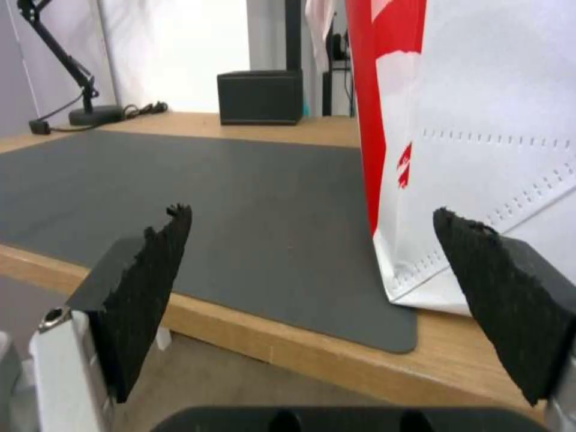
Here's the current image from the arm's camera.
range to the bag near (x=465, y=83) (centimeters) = 17.8
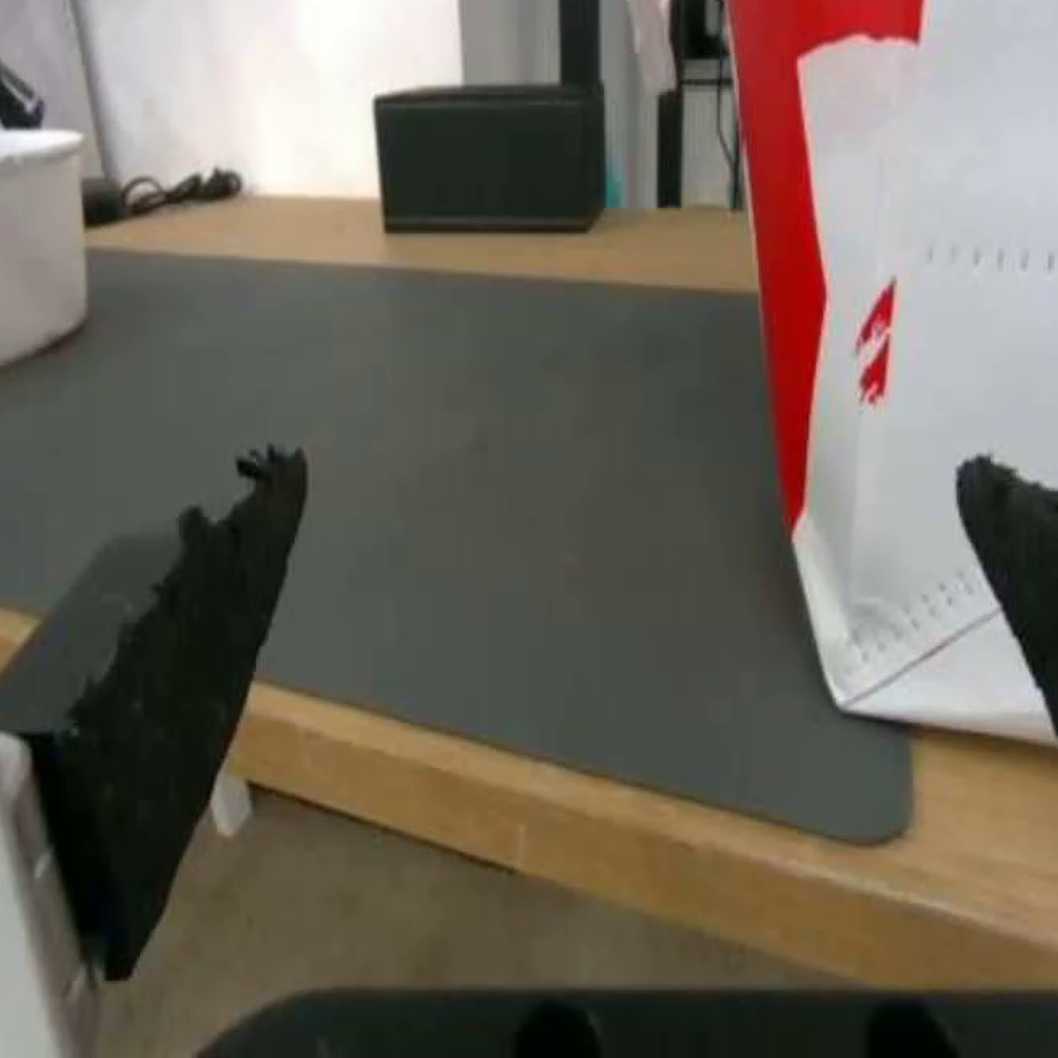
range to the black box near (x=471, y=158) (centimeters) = 73.7
